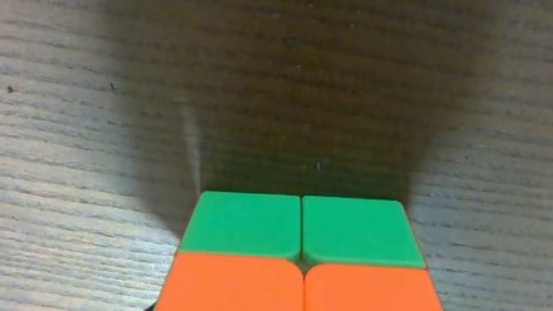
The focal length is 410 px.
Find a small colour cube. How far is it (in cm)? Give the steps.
Pixel: (356, 230)
Edges: (304, 229), (413, 233)
Span in pixels = √((413 - 304)² + (233 - 229)²) = 109 px
Actual span ≈ 2.4 cm
Depth = focal length × actual span / span in pixels = 410 × 2.4 / 109 = 9.0 cm
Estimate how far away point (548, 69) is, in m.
0.086
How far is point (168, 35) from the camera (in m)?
0.085
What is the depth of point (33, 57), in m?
0.088
